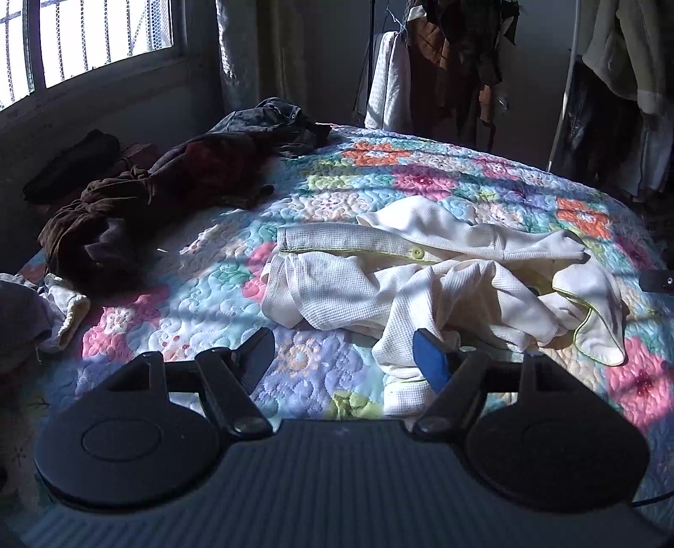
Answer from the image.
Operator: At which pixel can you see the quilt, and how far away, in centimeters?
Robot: (202, 270), 46.7 centimetres
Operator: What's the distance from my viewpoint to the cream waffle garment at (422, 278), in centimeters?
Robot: 33.2 centimetres.
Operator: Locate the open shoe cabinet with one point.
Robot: Can't see any open shoe cabinet.
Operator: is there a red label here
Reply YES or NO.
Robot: NO.
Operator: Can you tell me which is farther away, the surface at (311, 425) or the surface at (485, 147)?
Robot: The surface at (485, 147).
